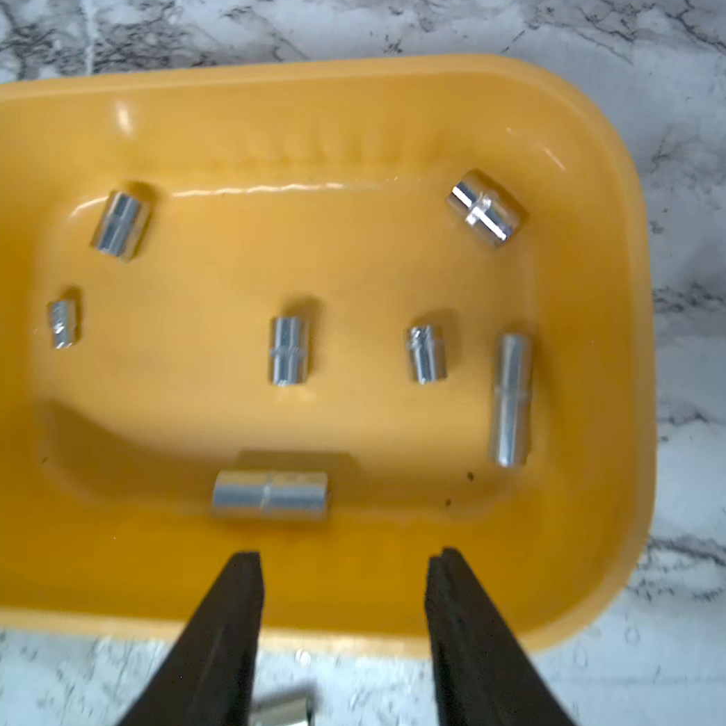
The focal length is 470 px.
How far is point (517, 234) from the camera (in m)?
0.193
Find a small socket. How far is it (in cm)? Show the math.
Position in the image: (126, 214)
Opposite edges: (110, 254), (133, 195)
Apparent size = √((133 - 110)² + (254 - 195)²) = 63 px
True size ≈ 2.5 cm
Distance = focal length · true size / apparent size = 470 · 2.5 / 63 = 18.7 cm
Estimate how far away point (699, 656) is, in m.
0.183
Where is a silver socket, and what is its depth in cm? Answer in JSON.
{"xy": [511, 400], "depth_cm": 18.1}
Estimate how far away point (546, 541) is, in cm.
16.1
